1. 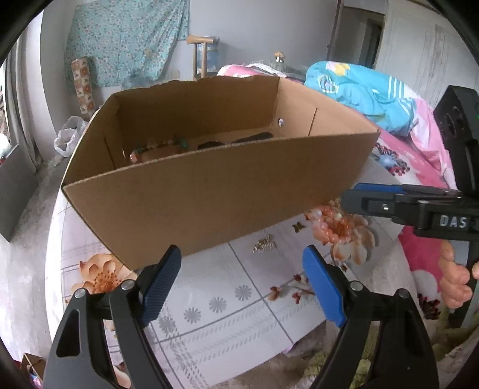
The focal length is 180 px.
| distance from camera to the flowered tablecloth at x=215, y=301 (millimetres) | 140 |
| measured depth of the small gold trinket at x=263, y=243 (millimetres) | 184 |
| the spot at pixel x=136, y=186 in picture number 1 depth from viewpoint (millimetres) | 85 |
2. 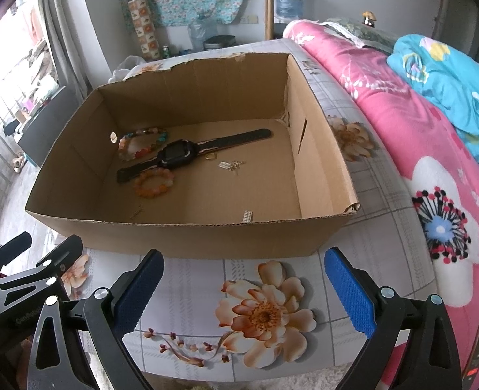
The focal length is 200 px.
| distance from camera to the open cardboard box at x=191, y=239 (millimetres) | 127 |
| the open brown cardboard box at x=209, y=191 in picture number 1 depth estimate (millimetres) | 113 |
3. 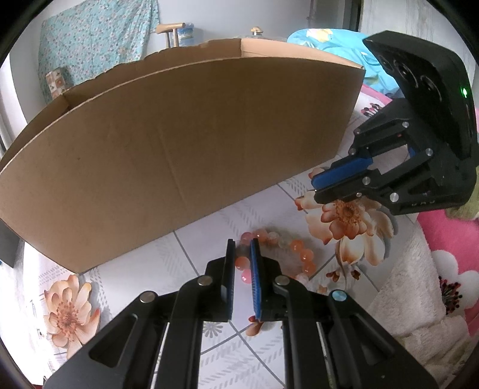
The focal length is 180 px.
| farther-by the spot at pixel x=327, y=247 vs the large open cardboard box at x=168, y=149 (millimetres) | 47 |
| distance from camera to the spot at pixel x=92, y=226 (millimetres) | 86 |
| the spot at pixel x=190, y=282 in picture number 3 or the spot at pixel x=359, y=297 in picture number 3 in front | spot at pixel x=190, y=282 in picture number 3 |
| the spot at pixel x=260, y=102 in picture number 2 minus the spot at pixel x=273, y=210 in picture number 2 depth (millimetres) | 50 |
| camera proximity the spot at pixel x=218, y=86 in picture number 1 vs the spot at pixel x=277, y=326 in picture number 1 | spot at pixel x=277, y=326 in picture number 1 |
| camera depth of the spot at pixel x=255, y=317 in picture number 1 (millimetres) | 133 |
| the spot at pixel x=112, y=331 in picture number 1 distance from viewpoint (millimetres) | 101 |
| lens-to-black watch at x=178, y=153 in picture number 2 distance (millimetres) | 257 |
